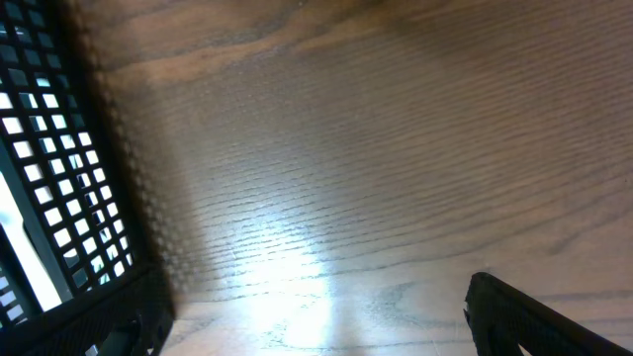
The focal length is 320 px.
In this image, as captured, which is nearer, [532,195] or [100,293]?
[100,293]

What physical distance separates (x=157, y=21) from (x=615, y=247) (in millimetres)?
352

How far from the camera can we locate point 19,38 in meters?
0.174

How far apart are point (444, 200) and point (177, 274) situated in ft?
0.693

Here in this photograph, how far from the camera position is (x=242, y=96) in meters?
0.217

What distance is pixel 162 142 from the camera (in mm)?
228

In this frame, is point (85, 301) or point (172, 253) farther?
point (172, 253)

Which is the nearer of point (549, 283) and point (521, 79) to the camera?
point (521, 79)

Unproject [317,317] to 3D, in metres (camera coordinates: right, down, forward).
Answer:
(0.004, 0.113, 0.255)

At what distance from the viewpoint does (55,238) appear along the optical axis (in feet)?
0.537

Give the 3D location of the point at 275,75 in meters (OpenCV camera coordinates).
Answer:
(-0.025, -0.067, 0.212)

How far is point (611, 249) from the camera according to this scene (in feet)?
0.745

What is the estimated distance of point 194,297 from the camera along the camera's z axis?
10.15 inches

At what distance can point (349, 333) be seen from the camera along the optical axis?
0.257 metres

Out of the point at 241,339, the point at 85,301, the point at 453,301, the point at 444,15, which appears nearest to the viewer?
the point at 85,301

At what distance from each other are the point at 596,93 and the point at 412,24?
0.126 meters

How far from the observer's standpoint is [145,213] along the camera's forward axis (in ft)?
0.794

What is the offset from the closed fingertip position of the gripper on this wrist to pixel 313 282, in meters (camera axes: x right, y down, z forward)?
(0.000, 0.047, 0.153)

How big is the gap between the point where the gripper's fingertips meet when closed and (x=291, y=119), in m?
0.145

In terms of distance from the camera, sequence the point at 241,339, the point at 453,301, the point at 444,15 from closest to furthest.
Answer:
the point at 444,15 → the point at 453,301 → the point at 241,339

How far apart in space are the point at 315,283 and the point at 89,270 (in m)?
0.148

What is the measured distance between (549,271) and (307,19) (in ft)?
0.812

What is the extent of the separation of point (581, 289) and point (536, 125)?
0.131m

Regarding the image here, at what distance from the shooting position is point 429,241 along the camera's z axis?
0.234m

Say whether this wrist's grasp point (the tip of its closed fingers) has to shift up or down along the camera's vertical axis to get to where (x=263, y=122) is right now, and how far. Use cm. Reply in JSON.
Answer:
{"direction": "up", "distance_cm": 7.2}

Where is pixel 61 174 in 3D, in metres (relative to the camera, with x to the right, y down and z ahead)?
(-0.142, -0.001, 0.179)

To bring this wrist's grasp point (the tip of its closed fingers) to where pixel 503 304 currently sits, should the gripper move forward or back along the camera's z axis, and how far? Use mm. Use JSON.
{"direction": "back", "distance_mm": 18}
